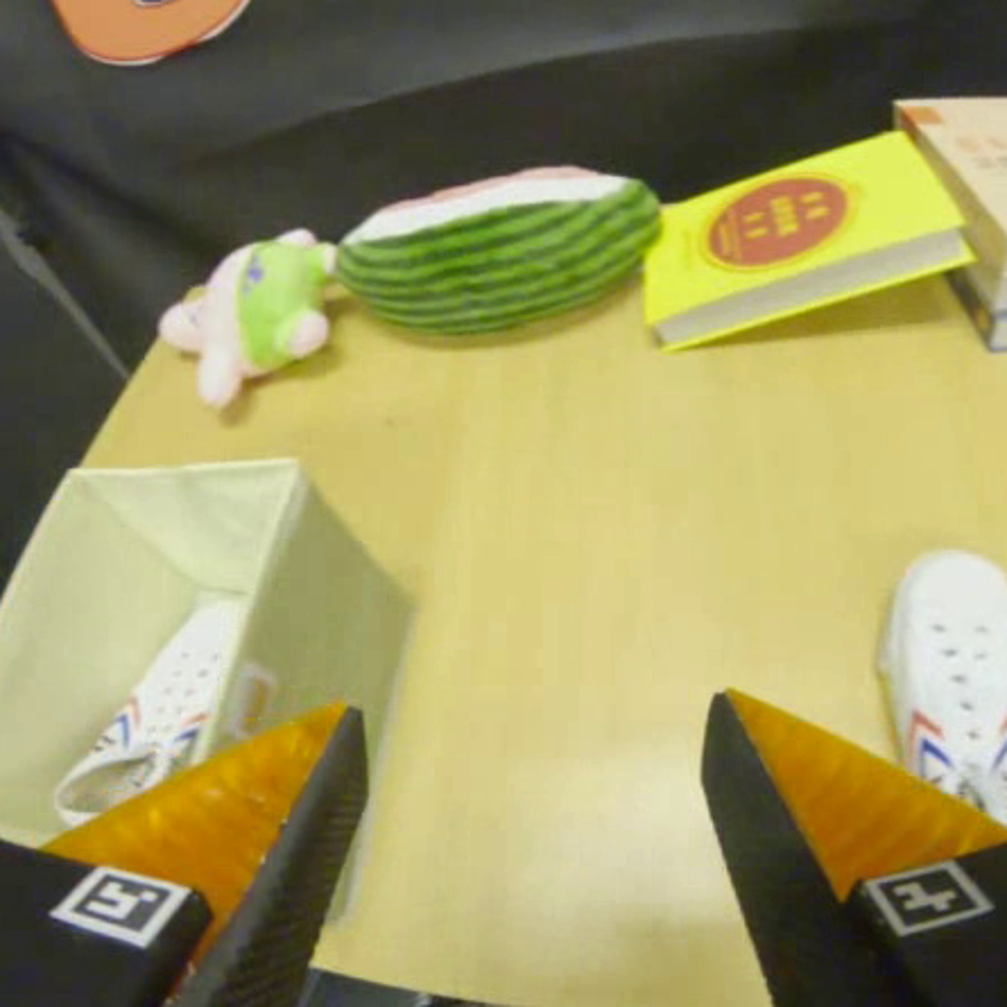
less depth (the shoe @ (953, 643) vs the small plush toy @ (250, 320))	The shoe
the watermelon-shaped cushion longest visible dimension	0.29 m
